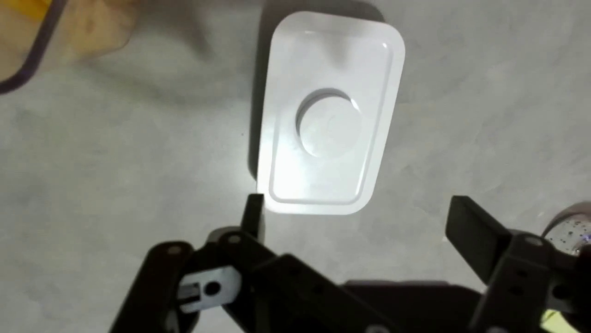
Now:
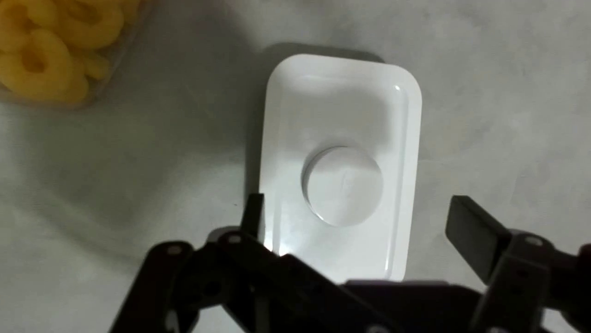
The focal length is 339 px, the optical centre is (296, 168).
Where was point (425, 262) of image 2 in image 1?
[392, 186]
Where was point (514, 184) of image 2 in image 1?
[480, 127]
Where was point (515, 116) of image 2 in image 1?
[493, 68]
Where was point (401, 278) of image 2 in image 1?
[368, 198]
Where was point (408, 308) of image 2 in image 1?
on the gripper
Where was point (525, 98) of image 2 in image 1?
[506, 51]
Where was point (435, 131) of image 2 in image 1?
[417, 79]
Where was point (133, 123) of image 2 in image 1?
[158, 63]
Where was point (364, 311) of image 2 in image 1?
on the gripper
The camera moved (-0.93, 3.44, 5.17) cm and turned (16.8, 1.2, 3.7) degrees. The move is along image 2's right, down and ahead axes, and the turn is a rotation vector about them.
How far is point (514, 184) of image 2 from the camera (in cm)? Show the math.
Match in image 1: (480, 127)
Lens distortion: small
Corrected for the turn = (480, 127) rotated by (-16.8, -1.2, -3.7) degrees = (472, 215)
Shift in x = 472 - 514 = -42 px
Pixels from centre = 472 - 296 = 176 px
Depth = (focal length × move right - pixels from centre × move ahead) / shift = (339 × (-0.93) - 176 × 5.17) / (-42) = (-315.27 - 909.92) / (-42) = -1225.19 / (-42) = 29.2 cm
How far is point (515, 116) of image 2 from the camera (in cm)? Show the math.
Match in image 1: (493, 68)
Lens distortion: small
Corrected for the turn = (493, 68) rotated by (-16.8, -1.2, -3.7) degrees = (472, 159)
Shift in x = 472 - 515 = -43 px
Pixels from centre = 472 - 296 = 176 px
Depth = (focal length × move right - pixels from centre × move ahead) / shift = (339 × (-0.93) - 176 × 5.17) / (-43) = (-315.27 - 909.92) / (-43) = -1225.19 / (-43) = 28.5 cm
